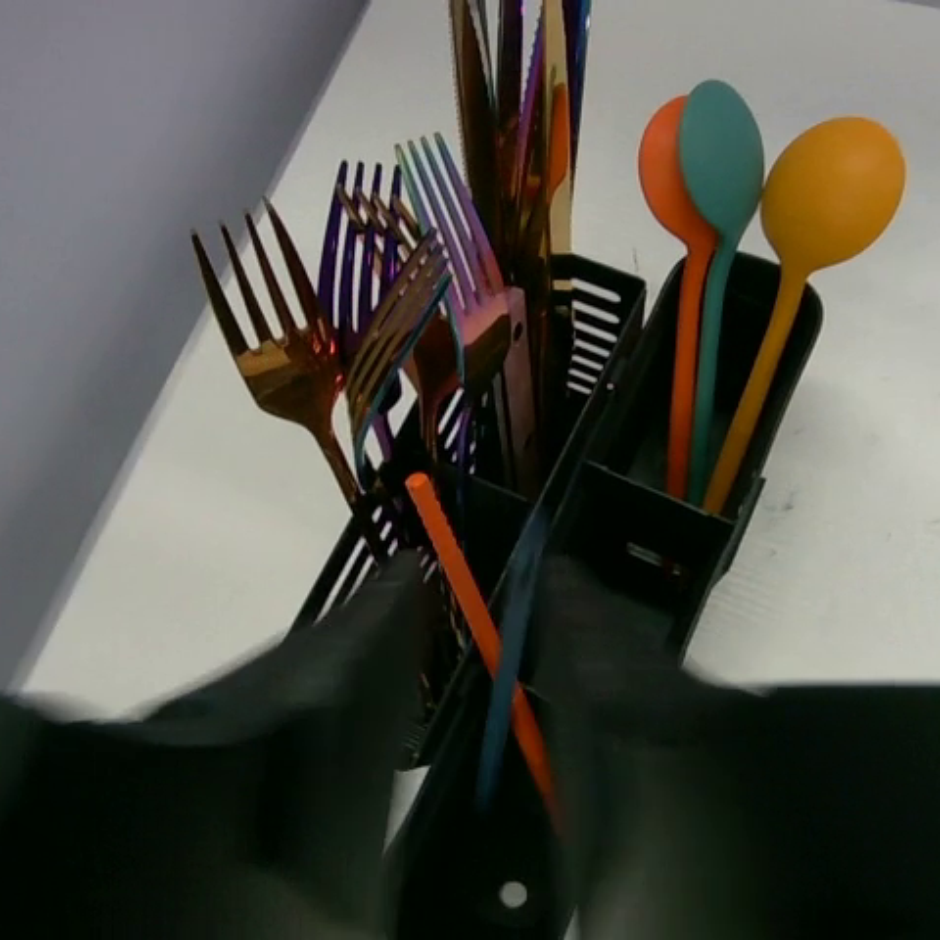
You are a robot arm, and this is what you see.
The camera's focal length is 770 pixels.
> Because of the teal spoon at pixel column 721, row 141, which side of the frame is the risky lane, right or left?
Right.
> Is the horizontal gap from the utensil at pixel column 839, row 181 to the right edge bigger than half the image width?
No.
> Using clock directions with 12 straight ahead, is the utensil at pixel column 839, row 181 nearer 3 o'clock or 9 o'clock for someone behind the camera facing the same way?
3 o'clock.
